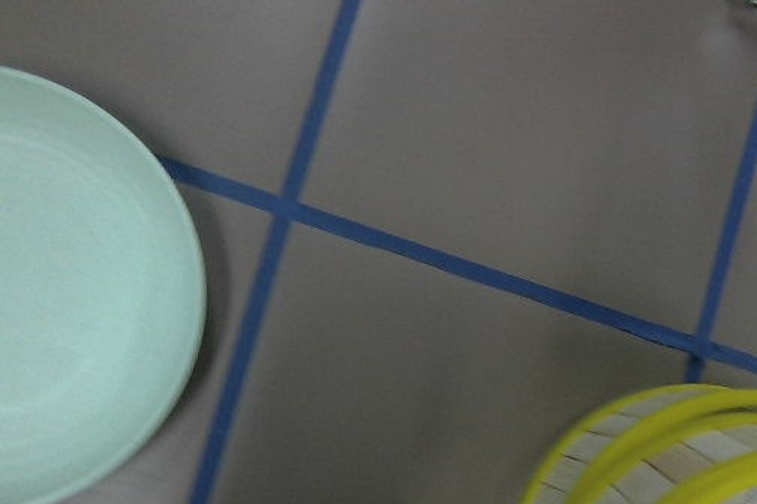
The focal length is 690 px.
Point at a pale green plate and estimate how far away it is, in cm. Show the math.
Location: (90, 279)
Edge pixels: (90, 102), (90, 483)
Span in the image = 483 − 102 = 381 px
Real span ≈ 17.4 cm
Distance = focal length × real span ÷ span in the image = 690 × 17.4 ÷ 381 = 31.5 cm
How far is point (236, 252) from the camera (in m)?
0.354
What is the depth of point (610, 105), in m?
0.404
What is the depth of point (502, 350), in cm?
38.2
